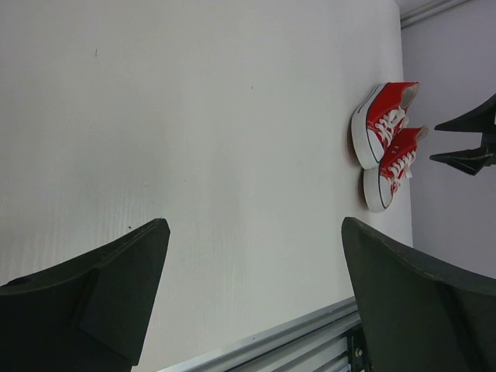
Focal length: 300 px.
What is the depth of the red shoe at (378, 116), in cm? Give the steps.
True size ≈ 9.1 cm
Edge pixels: (361, 104), (398, 131)
Size in pixels = √((398 − 361)² + (131 − 104)²) = 46 px
Depth = focal length × true size / size in pixels = 300 × 9.1 / 46 = 59.3 cm
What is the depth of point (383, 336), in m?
0.101
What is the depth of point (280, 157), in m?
0.405
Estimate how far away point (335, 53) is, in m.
0.535
